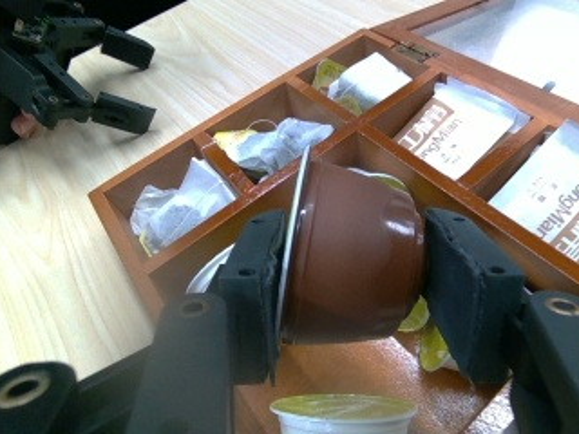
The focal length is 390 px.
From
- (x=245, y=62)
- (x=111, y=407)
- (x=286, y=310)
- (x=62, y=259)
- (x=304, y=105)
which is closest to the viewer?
(x=111, y=407)

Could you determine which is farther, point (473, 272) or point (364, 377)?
point (364, 377)

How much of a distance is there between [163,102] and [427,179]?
10.11 inches

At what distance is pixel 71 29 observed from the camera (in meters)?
0.320

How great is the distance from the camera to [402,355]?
0.176 meters

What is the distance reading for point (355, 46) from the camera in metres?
0.247

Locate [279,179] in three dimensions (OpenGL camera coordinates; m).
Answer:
(-0.004, 0.018, -0.189)

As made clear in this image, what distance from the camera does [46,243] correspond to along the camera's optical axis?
27.0 cm

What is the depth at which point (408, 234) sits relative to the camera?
0.089 m

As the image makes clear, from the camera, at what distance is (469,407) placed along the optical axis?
15.9 centimetres

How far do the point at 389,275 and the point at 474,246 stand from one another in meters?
0.019

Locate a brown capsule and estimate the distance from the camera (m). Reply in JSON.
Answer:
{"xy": [350, 263], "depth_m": 0.085}

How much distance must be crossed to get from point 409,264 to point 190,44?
1.235ft

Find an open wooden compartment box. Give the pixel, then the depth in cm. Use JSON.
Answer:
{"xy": [373, 143], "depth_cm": 19.1}

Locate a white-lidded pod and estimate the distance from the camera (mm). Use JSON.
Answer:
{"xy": [342, 411], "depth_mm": 126}

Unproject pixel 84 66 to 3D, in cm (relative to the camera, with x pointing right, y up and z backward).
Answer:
(-20.5, 15.2, -41.0)

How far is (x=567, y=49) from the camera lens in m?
0.267

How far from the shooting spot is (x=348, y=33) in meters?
0.348

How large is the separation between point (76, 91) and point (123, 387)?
268 millimetres

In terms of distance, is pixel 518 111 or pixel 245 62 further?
pixel 245 62
